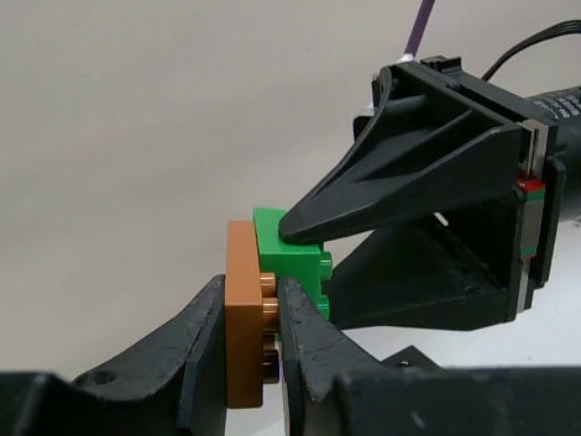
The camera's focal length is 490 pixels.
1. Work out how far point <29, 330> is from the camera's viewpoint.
45.0cm
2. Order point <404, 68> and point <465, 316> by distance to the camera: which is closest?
point <465, 316>
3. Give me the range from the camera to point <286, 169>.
52.2cm
